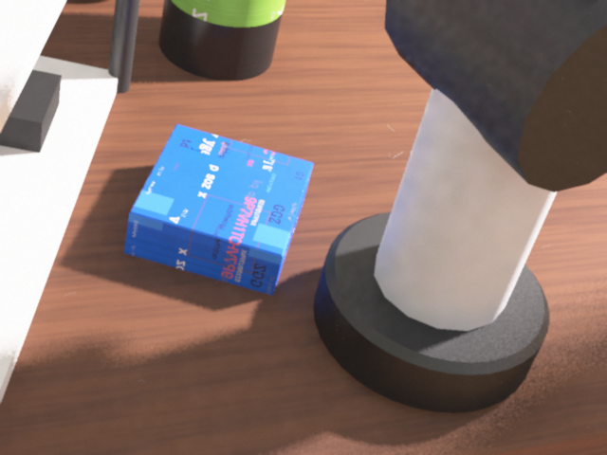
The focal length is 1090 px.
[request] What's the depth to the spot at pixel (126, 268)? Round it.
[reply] 55 cm
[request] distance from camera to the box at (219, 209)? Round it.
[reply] 55 cm
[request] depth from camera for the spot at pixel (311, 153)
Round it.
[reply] 66 cm
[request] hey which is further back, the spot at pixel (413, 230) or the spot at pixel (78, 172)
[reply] the spot at pixel (78, 172)
